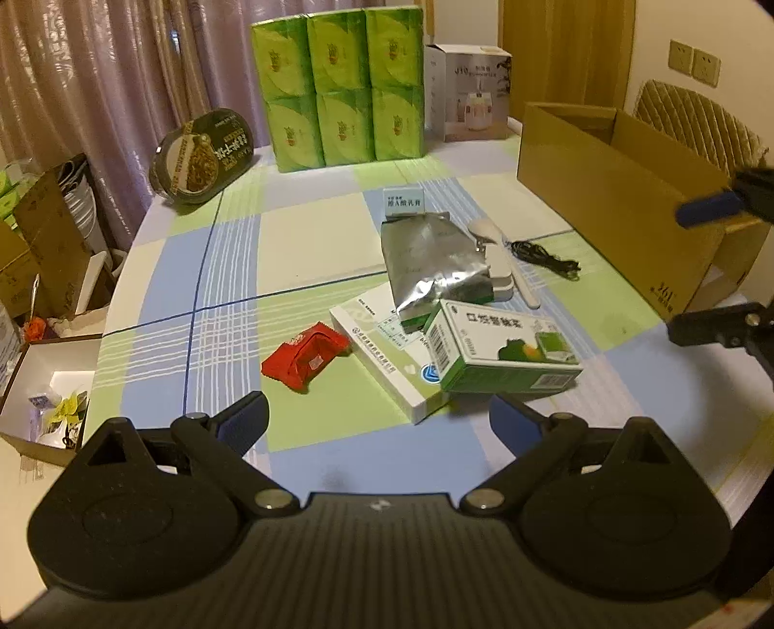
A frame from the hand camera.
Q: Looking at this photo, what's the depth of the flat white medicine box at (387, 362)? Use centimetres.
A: about 26.3 centimetres
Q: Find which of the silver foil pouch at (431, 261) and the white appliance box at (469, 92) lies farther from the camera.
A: the white appliance box
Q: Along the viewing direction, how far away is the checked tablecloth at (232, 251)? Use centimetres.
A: about 41.4 centimetres
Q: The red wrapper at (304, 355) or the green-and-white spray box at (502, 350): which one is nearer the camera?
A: the green-and-white spray box
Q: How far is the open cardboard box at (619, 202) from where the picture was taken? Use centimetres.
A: about 32.1 centimetres
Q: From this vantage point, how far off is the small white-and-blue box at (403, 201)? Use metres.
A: about 0.329 metres
